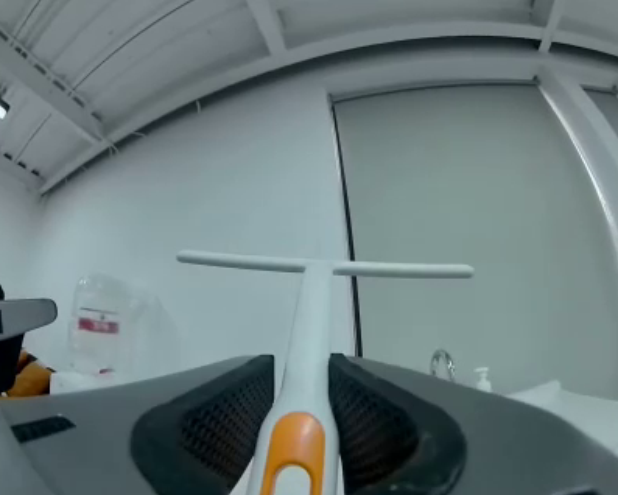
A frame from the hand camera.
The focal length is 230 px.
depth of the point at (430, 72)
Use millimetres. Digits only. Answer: 1189
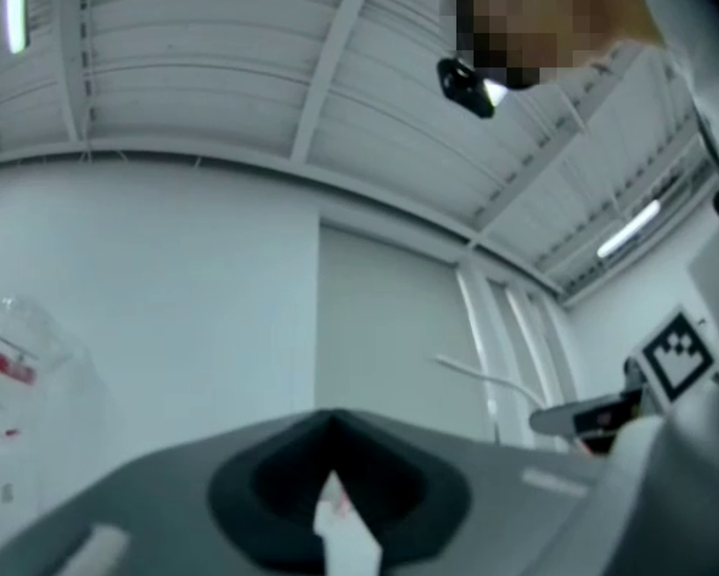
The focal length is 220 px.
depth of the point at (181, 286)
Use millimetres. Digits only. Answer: 759
